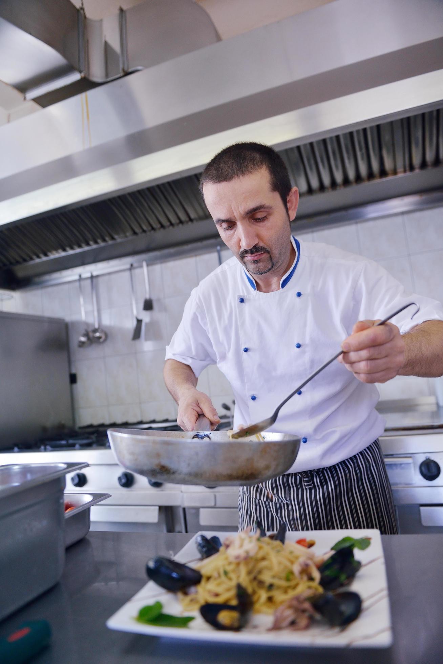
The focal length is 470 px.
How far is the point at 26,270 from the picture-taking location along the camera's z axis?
11.2 ft

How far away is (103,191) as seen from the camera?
7.73ft

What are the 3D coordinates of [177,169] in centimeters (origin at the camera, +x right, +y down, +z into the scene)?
(-21, -77, 221)

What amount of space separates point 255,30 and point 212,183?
3.15 feet

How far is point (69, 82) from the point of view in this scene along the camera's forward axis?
224 centimetres

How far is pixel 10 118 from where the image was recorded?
11.1ft

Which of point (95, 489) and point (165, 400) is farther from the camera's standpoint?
point (165, 400)

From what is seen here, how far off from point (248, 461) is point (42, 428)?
2719mm

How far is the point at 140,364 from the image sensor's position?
3115 millimetres

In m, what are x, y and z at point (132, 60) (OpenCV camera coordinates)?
(-0.42, -1.29, 2.22)

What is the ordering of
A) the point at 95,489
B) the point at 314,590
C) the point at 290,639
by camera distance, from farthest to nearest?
1. the point at 95,489
2. the point at 314,590
3. the point at 290,639

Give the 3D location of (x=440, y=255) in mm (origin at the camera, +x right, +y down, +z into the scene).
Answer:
(1151, -402, 2447)

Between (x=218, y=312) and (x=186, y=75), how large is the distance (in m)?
1.11

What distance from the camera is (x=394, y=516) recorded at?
1.37 metres

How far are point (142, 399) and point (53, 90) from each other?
6.17ft

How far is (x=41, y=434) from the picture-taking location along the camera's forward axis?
3.10 m

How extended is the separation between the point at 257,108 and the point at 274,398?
47.7 inches

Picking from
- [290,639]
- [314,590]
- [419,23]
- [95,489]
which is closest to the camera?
[290,639]

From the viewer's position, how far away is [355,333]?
0.87m

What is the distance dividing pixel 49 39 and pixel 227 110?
0.88 m

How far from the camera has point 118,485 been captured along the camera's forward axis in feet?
7.26

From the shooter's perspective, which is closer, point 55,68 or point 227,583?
point 227,583

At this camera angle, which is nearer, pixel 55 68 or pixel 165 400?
pixel 55 68
